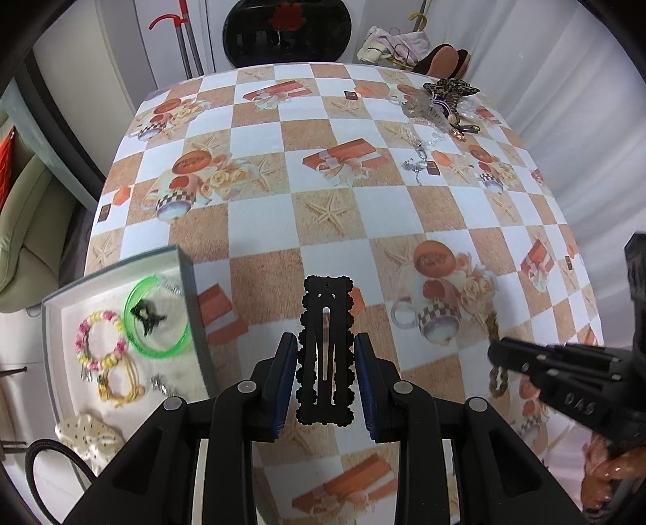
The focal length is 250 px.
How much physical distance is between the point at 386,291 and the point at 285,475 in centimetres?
19.1

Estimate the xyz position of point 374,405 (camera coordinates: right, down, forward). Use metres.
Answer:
(0.016, 0.043, 0.073)

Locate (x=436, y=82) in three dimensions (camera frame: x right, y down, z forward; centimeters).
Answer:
(24.1, -42.1, 38.1)

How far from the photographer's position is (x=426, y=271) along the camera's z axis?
23.5 cm

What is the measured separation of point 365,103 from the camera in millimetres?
317

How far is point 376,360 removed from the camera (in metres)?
0.10

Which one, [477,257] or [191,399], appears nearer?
[191,399]

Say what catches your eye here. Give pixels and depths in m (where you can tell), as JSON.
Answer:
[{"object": "chain", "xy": [416, 165]}, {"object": "black hair clip", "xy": [325, 347], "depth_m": 0.126}]

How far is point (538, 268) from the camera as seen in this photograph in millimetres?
261

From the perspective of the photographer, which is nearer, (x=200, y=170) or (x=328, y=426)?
(x=328, y=426)

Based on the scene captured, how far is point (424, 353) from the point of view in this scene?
8.19 inches

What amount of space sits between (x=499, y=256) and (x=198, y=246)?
0.34m

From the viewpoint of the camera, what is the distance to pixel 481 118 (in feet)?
1.21

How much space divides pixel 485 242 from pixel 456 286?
85 millimetres

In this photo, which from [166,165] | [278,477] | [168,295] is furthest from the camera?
[166,165]

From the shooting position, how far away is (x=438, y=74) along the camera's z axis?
0.57 m

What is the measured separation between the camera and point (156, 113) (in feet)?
0.90

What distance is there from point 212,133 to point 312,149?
0.14 meters
